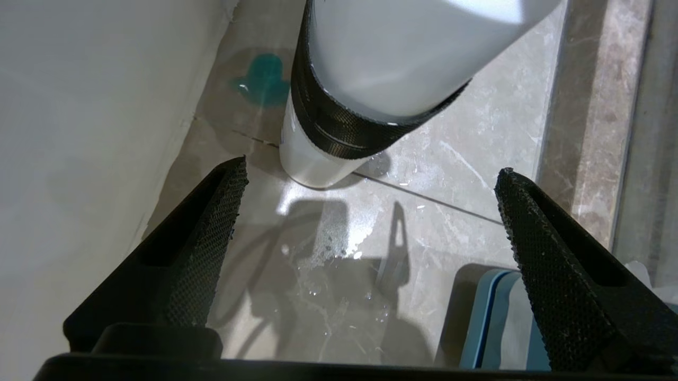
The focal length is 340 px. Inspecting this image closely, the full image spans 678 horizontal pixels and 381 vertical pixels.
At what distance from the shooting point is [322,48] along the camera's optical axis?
0.106 m

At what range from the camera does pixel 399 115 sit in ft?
0.372

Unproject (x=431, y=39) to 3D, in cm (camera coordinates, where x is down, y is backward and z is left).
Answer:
(-3.3, -7.4, -2.0)

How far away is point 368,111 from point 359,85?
12mm

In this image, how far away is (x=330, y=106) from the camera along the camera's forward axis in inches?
4.81

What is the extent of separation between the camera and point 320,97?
0.403ft

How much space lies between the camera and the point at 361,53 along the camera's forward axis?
0.091 meters

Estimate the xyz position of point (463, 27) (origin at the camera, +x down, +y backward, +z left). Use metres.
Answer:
(-0.033, -0.068, -0.025)

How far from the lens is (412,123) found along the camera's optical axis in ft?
0.390

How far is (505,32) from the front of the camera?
6.9cm

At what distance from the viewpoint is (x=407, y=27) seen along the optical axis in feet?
0.243

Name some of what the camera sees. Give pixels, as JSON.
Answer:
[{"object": "blue-grey holder", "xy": [492, 317]}, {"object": "black ribbed band", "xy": [339, 121]}]
